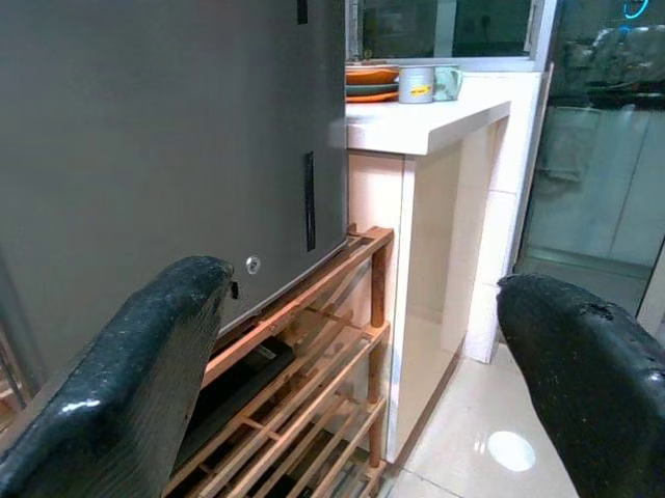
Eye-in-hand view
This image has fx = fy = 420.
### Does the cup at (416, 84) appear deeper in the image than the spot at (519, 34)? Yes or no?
no

